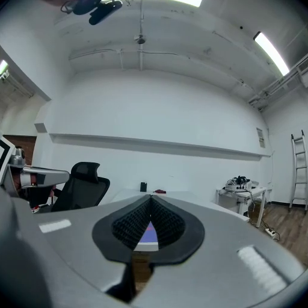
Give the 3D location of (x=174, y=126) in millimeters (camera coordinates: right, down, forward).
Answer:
(700, -919, 2999)

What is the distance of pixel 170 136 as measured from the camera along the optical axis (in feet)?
9.589

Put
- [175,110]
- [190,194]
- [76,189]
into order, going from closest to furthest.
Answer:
[76,189], [190,194], [175,110]

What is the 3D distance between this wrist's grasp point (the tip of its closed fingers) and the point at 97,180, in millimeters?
1540

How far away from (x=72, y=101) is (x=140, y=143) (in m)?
3.494

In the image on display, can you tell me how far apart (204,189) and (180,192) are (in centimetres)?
112.8

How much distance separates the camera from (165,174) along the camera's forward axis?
9.666 ft

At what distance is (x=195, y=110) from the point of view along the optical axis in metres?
3.215

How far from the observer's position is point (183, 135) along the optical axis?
117.49 inches

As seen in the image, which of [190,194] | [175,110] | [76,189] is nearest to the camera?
[76,189]

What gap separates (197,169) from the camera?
3.112 m

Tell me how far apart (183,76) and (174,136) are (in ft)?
10.537

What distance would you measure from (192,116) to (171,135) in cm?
117.4

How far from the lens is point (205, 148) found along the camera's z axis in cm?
328.5

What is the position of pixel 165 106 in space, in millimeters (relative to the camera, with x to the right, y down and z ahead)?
(427, -1692, 3084)

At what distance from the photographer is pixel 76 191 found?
1273 mm

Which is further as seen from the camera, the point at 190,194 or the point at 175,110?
the point at 175,110

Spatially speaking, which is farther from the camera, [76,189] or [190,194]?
[190,194]

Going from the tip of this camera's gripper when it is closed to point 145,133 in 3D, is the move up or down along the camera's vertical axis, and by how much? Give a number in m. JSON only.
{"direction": "up", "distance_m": 0.685}

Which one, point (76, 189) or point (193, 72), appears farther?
point (193, 72)

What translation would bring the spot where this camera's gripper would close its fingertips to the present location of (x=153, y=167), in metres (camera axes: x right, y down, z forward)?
(0.001, 0.402, 2.826)

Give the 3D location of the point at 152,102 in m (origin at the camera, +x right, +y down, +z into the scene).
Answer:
(-0.047, -1.872, 3.056)

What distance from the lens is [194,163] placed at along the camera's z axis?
10.283 ft

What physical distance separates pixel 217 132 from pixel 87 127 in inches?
188.42

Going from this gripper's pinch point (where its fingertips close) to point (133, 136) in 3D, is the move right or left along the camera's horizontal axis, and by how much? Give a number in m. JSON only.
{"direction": "left", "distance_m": 0.632}

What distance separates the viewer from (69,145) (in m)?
2.698

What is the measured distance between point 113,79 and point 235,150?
596.9 cm
